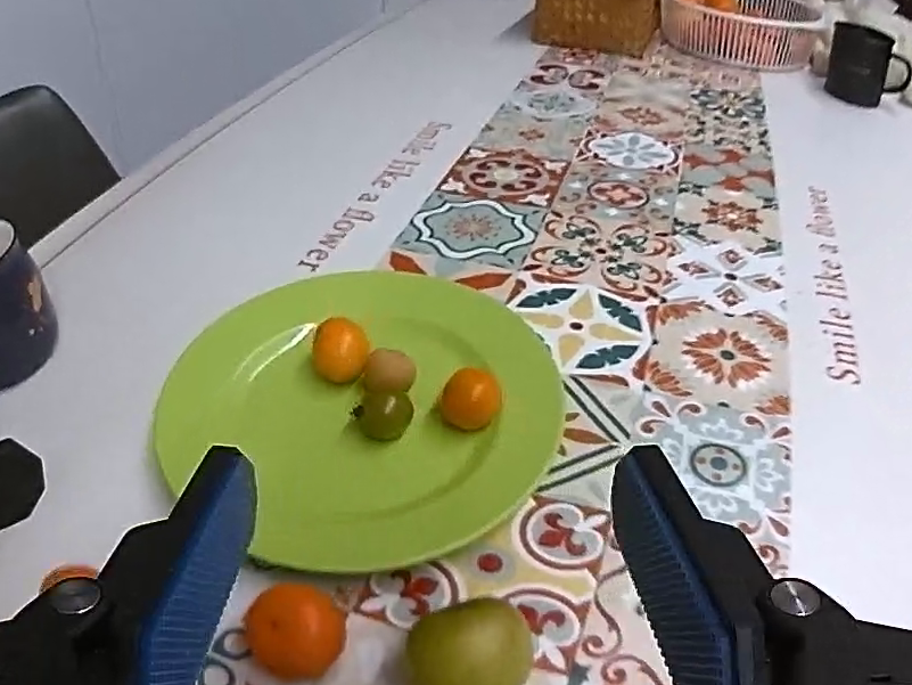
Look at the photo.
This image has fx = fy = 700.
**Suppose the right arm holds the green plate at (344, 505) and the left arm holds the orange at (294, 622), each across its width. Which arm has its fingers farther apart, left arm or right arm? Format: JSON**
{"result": "right arm"}

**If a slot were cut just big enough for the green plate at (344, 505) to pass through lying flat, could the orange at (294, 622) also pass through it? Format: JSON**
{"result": "yes"}

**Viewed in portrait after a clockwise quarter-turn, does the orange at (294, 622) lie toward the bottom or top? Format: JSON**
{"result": "top"}

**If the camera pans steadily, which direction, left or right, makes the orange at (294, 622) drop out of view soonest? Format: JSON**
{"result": "right"}

